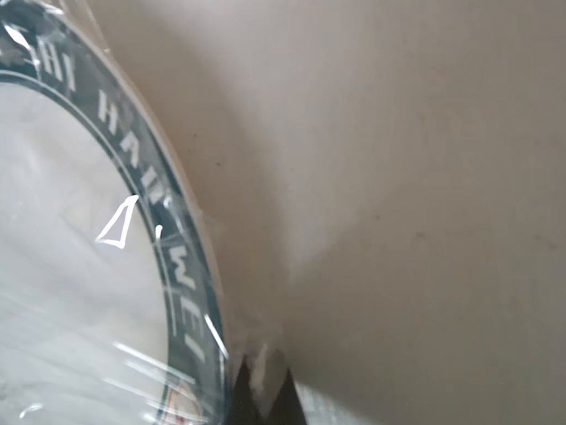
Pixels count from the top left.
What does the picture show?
A round, pale plate-like object with a dark lettered rim, covered in clear plastic, lies on a plain light surface beside the gripper's dark tip.
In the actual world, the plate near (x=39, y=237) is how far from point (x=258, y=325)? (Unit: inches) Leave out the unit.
3
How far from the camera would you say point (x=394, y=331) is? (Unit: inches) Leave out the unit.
4
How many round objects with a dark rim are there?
One
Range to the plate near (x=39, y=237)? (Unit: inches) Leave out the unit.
4
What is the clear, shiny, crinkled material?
Plastic wrap
